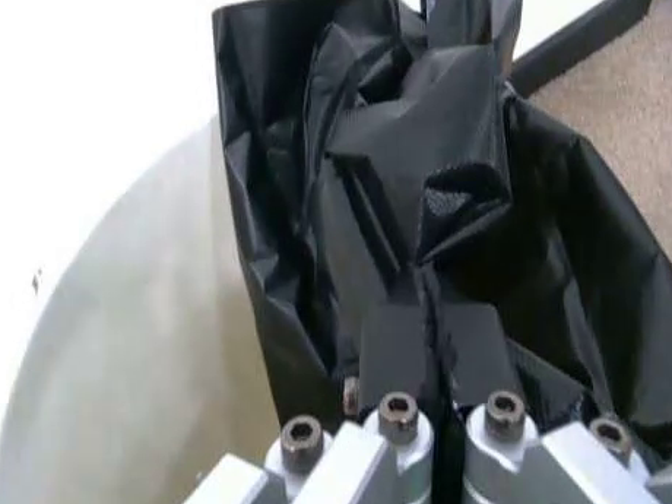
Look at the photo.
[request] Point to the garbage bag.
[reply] [456, 186]
